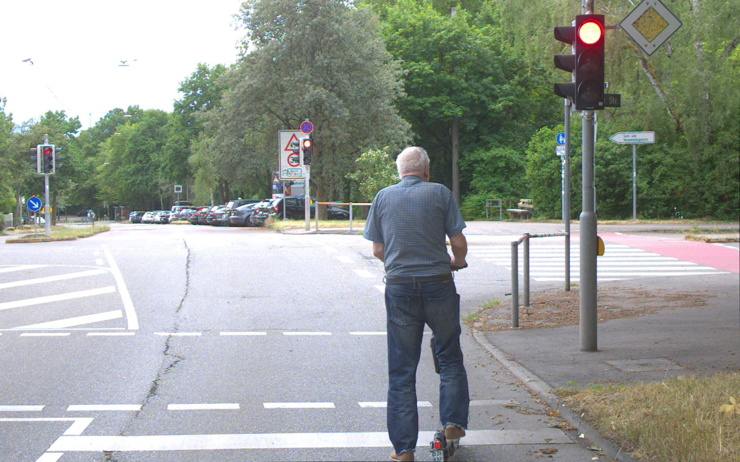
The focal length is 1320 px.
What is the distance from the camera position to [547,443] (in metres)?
8.31

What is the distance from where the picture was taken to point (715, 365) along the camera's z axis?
36.6 ft

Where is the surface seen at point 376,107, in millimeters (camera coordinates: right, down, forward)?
(357, -4682, 52271)

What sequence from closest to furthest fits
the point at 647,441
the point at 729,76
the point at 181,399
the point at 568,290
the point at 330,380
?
1. the point at 647,441
2. the point at 181,399
3. the point at 330,380
4. the point at 568,290
5. the point at 729,76

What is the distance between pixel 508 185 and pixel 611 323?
45.0 metres

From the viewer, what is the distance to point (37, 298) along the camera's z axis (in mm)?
18550

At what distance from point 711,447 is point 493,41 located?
54864mm

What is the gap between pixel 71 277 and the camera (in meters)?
22.0

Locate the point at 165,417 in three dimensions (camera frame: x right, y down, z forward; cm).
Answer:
(-141, 133, 923)

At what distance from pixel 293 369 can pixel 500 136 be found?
166ft

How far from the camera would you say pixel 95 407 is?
966cm

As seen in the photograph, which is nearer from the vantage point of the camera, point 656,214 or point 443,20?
point 656,214

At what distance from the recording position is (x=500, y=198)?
5906 cm

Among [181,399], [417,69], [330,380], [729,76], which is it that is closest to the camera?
[181,399]

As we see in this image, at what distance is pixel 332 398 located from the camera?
10106 millimetres

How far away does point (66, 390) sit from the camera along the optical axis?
10416 mm

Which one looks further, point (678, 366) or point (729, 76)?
point (729, 76)

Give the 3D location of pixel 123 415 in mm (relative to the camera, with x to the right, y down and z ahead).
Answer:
(-1700, 1315, 9217)

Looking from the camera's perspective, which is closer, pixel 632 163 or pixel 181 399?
pixel 181 399

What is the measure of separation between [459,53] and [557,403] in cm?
5164

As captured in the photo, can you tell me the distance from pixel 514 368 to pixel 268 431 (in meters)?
3.65

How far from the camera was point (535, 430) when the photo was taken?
28.9 feet

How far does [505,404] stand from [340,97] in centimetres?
4190
